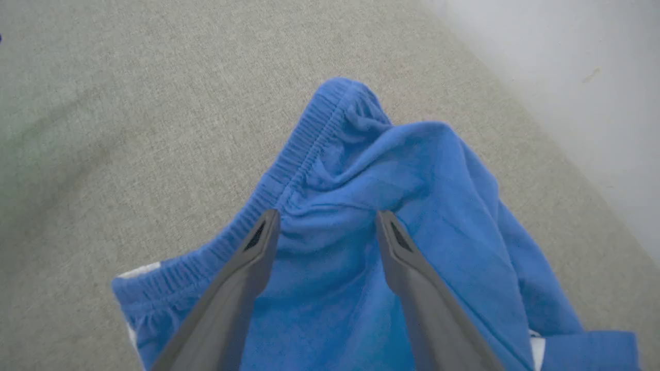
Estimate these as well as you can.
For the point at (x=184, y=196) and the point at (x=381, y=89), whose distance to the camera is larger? the point at (x=381, y=89)
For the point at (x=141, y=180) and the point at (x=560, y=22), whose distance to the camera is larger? the point at (x=560, y=22)
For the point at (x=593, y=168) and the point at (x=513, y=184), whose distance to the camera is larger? the point at (x=593, y=168)
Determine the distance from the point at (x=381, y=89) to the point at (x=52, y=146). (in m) 0.234 m
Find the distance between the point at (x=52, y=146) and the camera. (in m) 0.165 m
